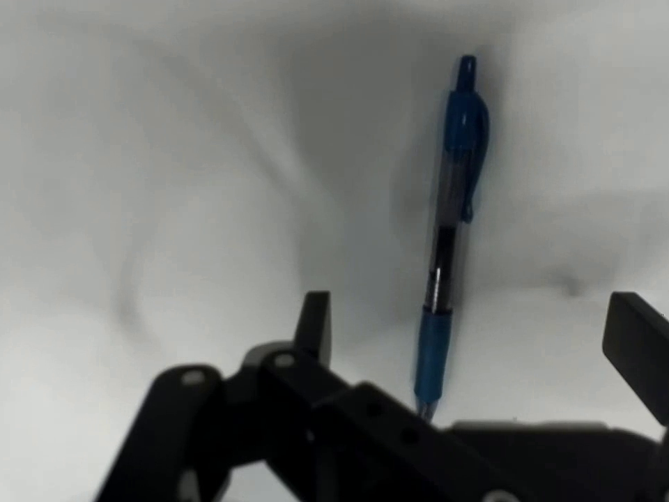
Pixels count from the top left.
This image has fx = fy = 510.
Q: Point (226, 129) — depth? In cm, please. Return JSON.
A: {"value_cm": 17.5}
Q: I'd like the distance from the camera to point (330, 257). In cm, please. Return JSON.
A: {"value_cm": 18.3}
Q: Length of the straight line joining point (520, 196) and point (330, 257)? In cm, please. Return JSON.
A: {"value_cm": 6.8}
